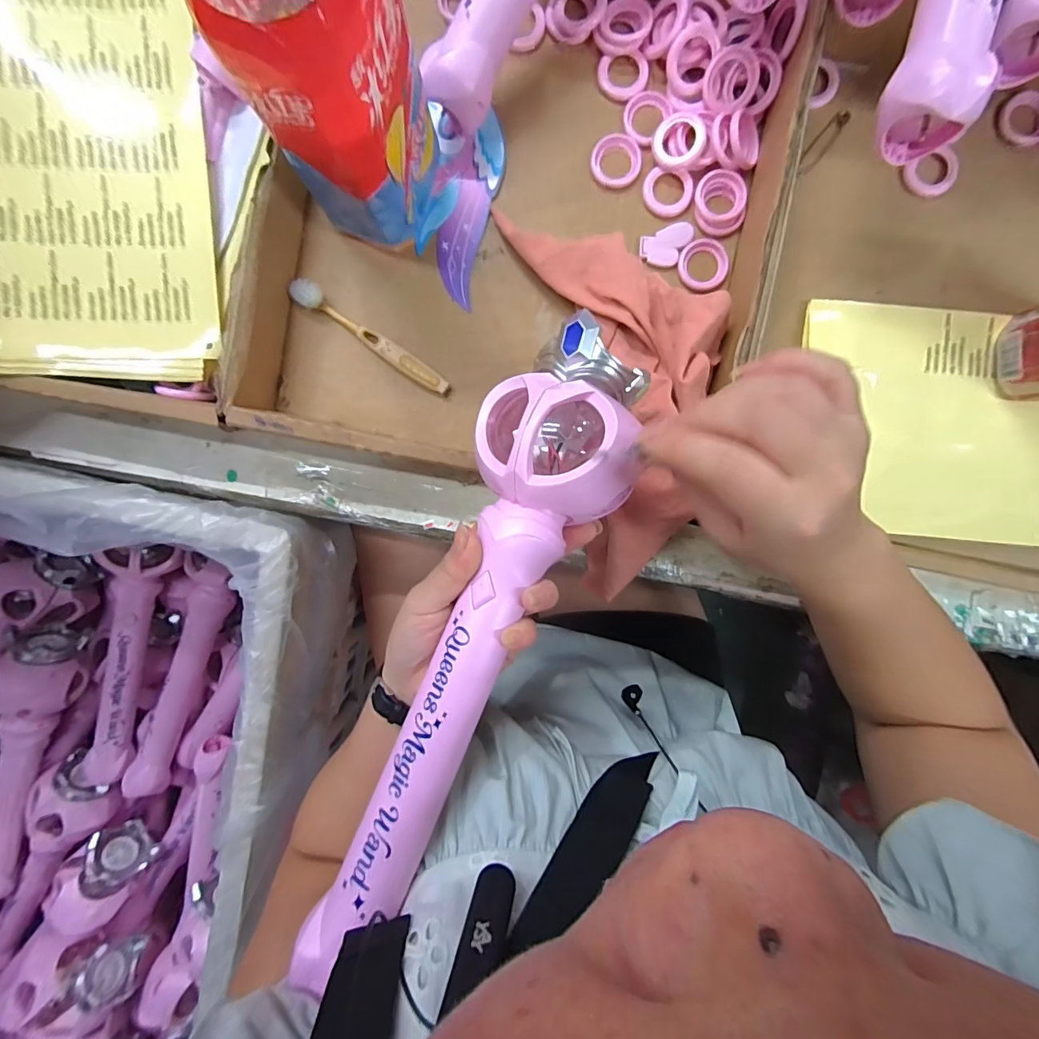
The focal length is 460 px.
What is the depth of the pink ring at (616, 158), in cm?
34.2
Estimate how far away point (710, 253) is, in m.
0.345
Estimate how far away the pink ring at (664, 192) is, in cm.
34.3
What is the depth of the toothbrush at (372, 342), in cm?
35.2
